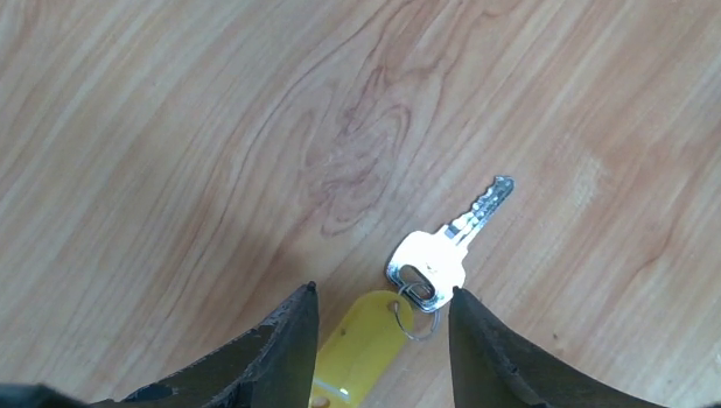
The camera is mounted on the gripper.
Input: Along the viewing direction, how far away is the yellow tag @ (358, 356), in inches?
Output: Roughly 6.1 in.
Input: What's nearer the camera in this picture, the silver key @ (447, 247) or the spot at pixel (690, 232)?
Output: The silver key @ (447, 247), I think.
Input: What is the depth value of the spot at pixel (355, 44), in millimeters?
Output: 154 mm, roughly.
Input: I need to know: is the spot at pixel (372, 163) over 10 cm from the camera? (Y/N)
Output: Y.
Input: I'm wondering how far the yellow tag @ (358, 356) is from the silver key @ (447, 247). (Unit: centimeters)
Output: Estimated: 4.5 cm.
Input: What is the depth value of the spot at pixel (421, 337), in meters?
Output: Approximately 0.165 m.
